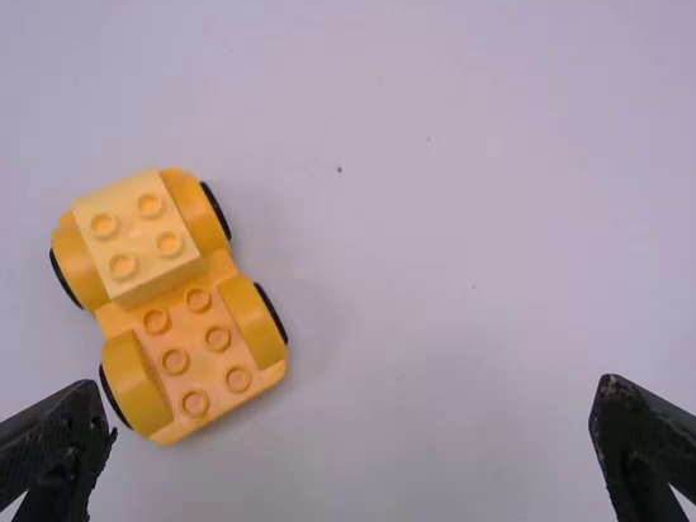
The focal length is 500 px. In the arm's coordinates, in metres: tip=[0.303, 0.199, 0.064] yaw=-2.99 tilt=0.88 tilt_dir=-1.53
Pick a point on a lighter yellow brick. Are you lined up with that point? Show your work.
Lighter yellow brick: pixel (137, 235)
Going straight down, the gripper lands at: (315, 425)
Gap right in the image: about -0.064 m
Gap up in the image: about 0.058 m
Image right, in the arm's axes = (cos(yaw), sin(yaw)) = (cos(-2.99), sin(-2.99)) = (-0.989, -0.151)
Image up, in the arm's axes = (-sin(yaw), cos(yaw)) = (0.151, -0.989)
Move = gap right * image right + gap up * image up = -0.064 * (-0.989, -0.151) + 0.058 * (0.151, -0.989) = (0.072, -0.048) m
Target = tip + move = (0.303, 0.199) + (0.072, -0.048) = (0.375, 0.151) m
Distance to move = sqrt(0.072^2 + (-0.048)^2) = 0.087 m
Lined up (within 0.02 m)? 0.087 >= 0.02, so no
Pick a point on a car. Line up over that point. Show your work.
Car: pixel (181, 319)
Going straight down, the gripper lands at: (315, 425)
Gap right in the image: about -0.049 m
Gap up in the image: about 0.034 m
Image right, in the arm's axes = (cos(yaw), sin(yaw)) = (cos(-2.99), sin(-2.99)) = (-0.989, -0.151)
Image up, in the arm's axes = (-sin(yaw), cos(yaw)) = (0.151, -0.989)
Move = gap right * image right + gap up * image up = -0.049 * (-0.989, -0.151) + 0.034 * (0.151, -0.989) = (0.054, -0.026) m
Target = tip + move = (0.303, 0.199) + (0.054, -0.026) = (0.357, 0.173) m
Distance to move = sqrt(0.054^2 + (-0.026)^2) = 0.060 m
Lined up already (within 0.02 m)? 0.060 >= 0.02, so no
